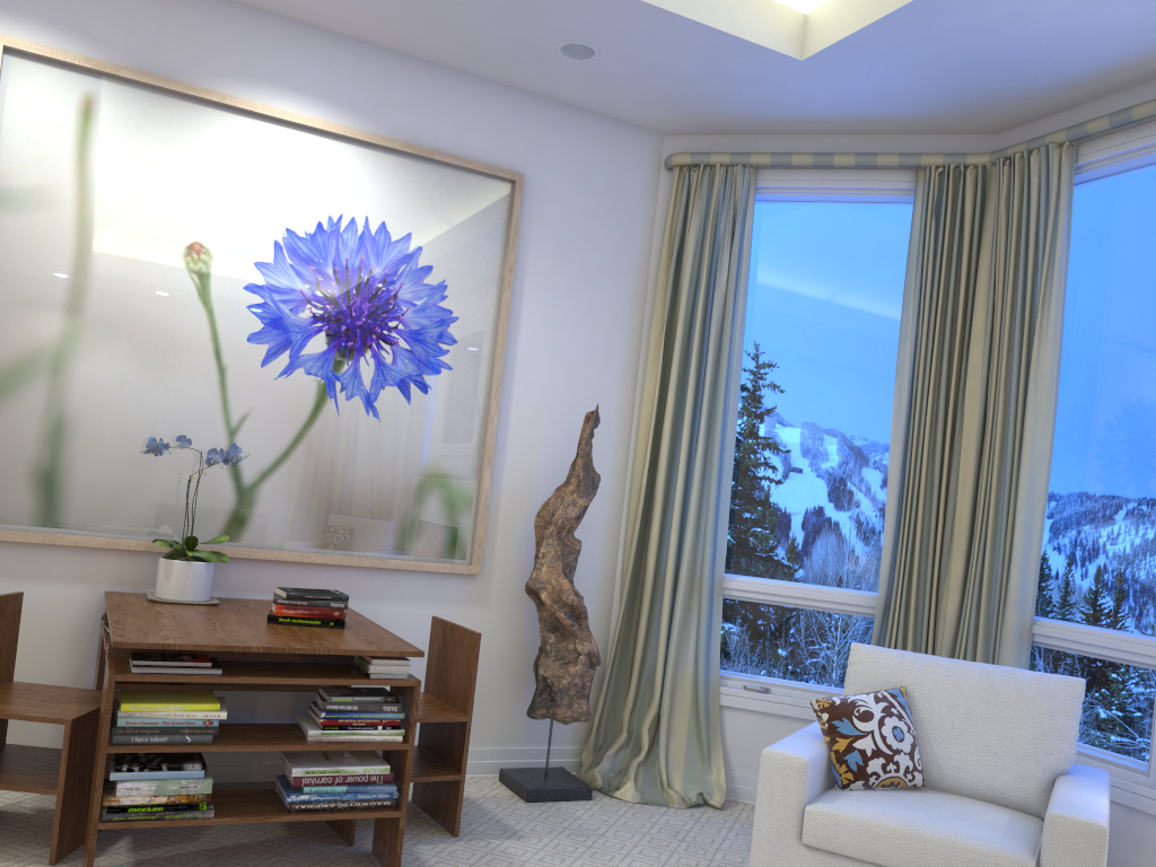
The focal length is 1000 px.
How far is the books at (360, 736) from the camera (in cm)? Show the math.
Opposite edges: (304, 735), (404, 735)
Physical span ≈ 26.4 cm
Span in the image = 404 - 304 = 100 px
Depth = focal length * physical span / span in the image = 1000 * 26.4 / 100 = 264.0 cm
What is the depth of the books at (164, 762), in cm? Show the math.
Opposite edges: (111, 763), (205, 763)
Physical span ≈ 22.4 cm
Span in the image = 205 - 111 = 94 px
Depth = focal length * physical span / span in the image = 1000 * 22.4 / 94 = 238.3 cm
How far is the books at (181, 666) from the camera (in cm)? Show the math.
Opposite edges: (130, 666), (221, 666)
Physical span ≈ 21.8 cm
Span in the image = 221 - 130 = 91 px
Depth = focal length * physical span / span in the image = 1000 * 21.8 / 91 = 239.6 cm
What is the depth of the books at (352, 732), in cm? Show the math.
Opposite edges: (296, 721), (404, 735)
Physical span ≈ 28.6 cm
Span in the image = sqrt((404 - 296)^2 + (735 - 721)^2) = 109 px
Depth = focal length * physical span / span in the image = 1000 * 28.6 / 109 = 262.4 cm
